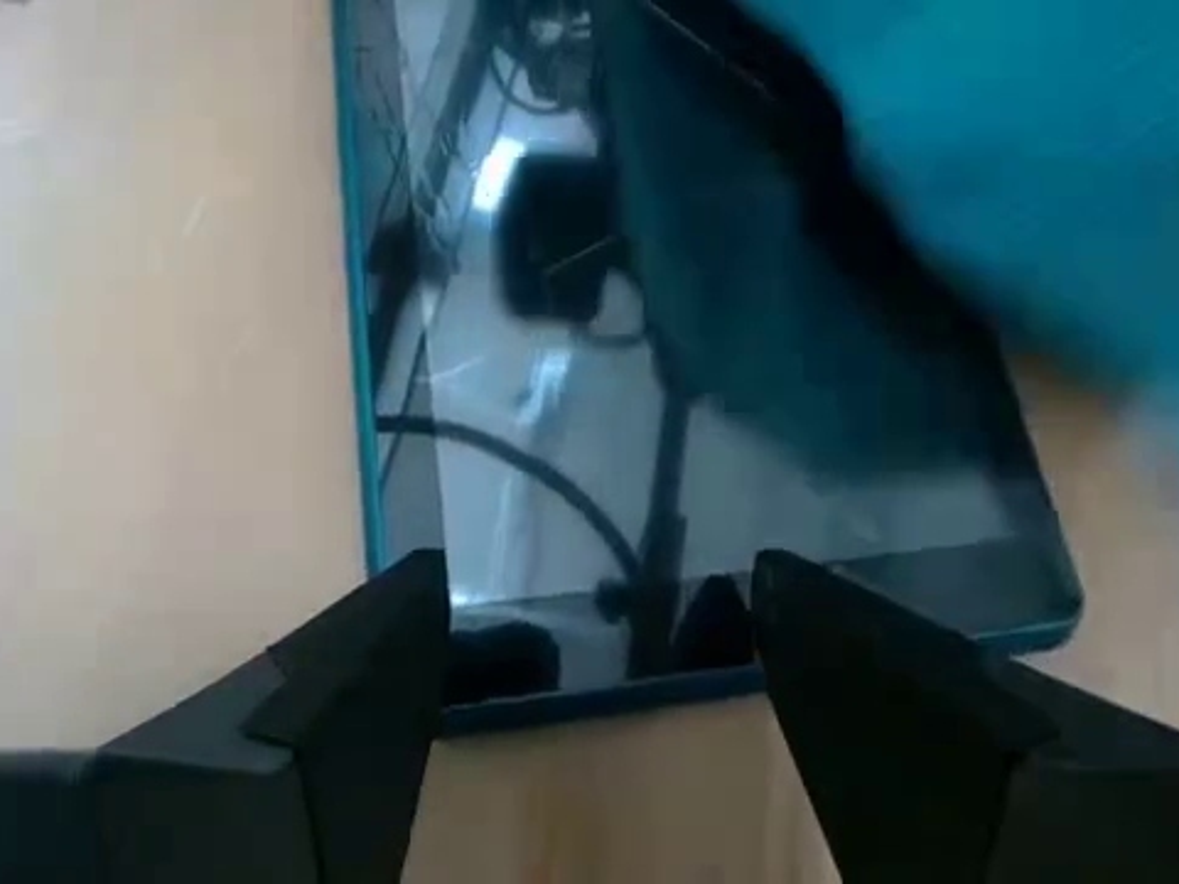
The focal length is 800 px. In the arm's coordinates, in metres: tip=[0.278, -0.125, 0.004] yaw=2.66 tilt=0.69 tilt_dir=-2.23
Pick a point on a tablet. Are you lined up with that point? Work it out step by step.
Tablet: pixel (728, 443)
Spot straight below the gripper: (581, 608)
Gap right in the picture ≈ 0.026 m
Gap up in the picture ≈ 0.030 m
Picture right, in the arm's axes = (cos(yaw), sin(yaw)) = (cos(2.66), sin(2.66)) = (-0.886, 0.463)
Picture up, in the arm's axes = (-sin(yaw), cos(yaw)) = (-0.463, -0.886)
Move = gap right · picture right + gap up · picture up = 0.026 · (-0.886, 0.463) + 0.030 · (-0.463, -0.886) = (-0.037, -0.015) m
Goal = tip + move = (0.278, -0.125) + (-0.037, -0.015) = (0.241, -0.140) m
Length of the move = √((-0.037)² + (-0.015)²) = 0.040 m
Lined up (within 0.02 m)? 0.040 ≥ 0.02, so no
